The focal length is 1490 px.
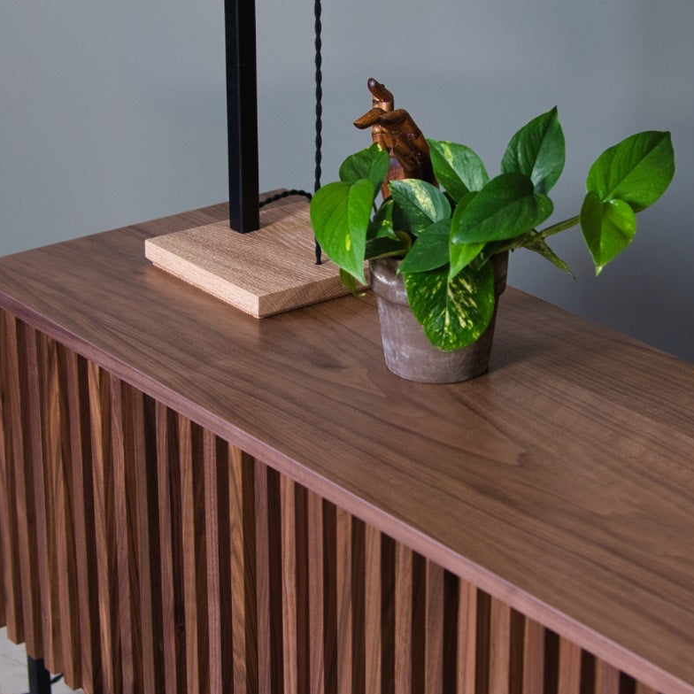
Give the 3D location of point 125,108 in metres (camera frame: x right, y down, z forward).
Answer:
(-0.46, -0.50, 3.10)

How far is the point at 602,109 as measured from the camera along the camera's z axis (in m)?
2.93

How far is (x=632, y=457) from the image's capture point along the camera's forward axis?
1459 mm

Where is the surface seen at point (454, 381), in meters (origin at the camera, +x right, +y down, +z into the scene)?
(0.12, 0.04, 1.61)

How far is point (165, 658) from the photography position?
6.11 ft

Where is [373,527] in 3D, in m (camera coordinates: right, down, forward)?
(0.03, 0.17, 1.44)

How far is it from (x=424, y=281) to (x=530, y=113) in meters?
1.56

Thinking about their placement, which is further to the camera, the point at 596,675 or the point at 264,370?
the point at 264,370

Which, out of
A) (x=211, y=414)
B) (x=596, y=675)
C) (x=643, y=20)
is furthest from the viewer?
(x=643, y=20)

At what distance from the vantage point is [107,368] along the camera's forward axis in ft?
5.70

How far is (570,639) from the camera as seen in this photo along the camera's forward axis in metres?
1.23

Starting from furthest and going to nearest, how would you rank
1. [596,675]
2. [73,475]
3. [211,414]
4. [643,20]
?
[643,20] → [73,475] → [211,414] → [596,675]

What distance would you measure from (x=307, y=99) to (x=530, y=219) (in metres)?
1.65

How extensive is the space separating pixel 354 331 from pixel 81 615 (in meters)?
0.57

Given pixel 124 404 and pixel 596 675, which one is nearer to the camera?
pixel 596 675

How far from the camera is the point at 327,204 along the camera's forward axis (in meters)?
1.51

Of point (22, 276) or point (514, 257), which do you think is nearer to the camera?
point (22, 276)

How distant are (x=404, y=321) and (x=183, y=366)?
10.6 inches

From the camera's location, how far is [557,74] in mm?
2920

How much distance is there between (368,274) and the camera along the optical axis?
1591 mm

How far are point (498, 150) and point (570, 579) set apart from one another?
1.86 m

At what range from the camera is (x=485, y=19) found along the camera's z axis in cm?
289

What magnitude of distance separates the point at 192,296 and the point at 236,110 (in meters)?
0.26
